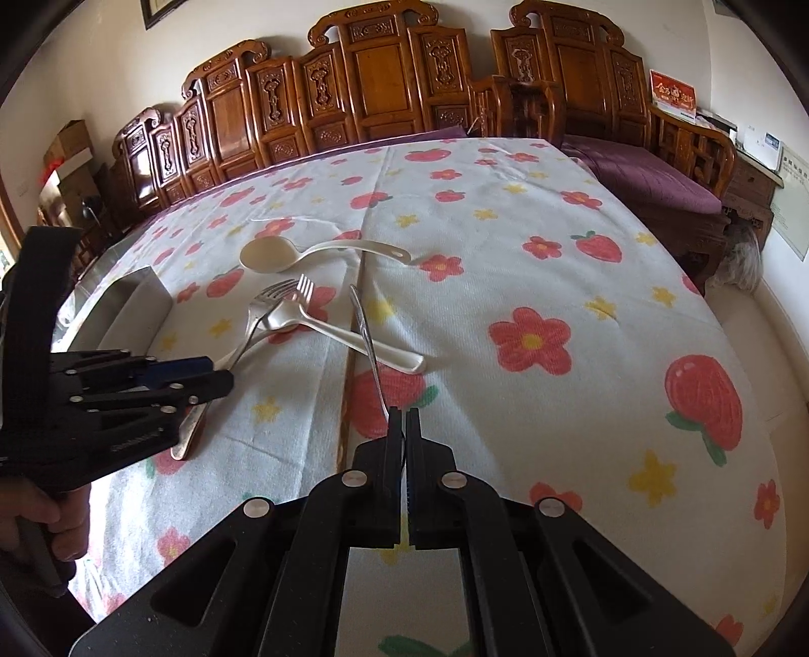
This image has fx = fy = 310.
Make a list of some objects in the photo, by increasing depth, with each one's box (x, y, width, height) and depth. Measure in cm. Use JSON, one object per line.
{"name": "floral tablecloth", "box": [72, 139, 713, 518], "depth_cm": 17.2}
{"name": "white plastic fork", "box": [265, 274, 161, 100], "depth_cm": 21.2}
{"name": "metal fork", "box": [214, 279, 100, 90], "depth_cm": 22.5}
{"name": "beige plastic spoon", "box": [240, 236, 172, 37], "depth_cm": 27.9}
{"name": "carved wooden armchair", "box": [469, 75, 97, 73], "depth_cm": 50.4}
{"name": "purple seat cushion", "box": [284, 125, 183, 39], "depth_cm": 91.3}

